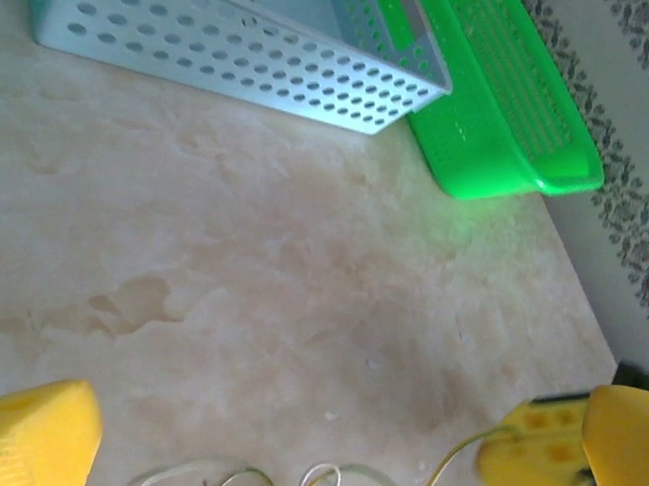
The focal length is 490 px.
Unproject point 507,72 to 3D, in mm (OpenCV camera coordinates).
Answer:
(238, -222, 617)

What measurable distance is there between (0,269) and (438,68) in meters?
0.33

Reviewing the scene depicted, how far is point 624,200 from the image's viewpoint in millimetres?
664

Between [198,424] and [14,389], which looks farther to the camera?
[198,424]

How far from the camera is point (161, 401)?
0.23 m

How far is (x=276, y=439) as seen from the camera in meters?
0.26

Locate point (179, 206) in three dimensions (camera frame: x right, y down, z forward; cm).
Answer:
(-8.1, -2.1, 27.4)

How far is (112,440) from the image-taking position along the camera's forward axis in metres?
0.21

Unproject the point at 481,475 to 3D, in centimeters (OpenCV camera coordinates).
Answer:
(6.3, 9.3, 19.3)

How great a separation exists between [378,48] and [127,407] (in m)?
0.36

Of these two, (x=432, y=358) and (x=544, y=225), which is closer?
(x=432, y=358)

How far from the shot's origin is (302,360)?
0.948 ft

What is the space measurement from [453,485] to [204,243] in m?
0.23

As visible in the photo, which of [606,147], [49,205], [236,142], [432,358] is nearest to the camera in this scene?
[49,205]

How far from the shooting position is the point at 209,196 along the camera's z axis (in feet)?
0.95

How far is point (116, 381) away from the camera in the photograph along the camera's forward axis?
21.8cm

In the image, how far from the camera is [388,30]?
0.43 m

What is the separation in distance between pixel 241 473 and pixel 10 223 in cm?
15.6

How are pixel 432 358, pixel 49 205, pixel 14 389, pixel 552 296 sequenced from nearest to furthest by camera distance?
1. pixel 14 389
2. pixel 49 205
3. pixel 432 358
4. pixel 552 296

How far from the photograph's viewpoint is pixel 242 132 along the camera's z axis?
1.080ft

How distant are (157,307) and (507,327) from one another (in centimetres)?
34.3

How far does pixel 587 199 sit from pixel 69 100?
684 millimetres

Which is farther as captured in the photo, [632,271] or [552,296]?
[632,271]
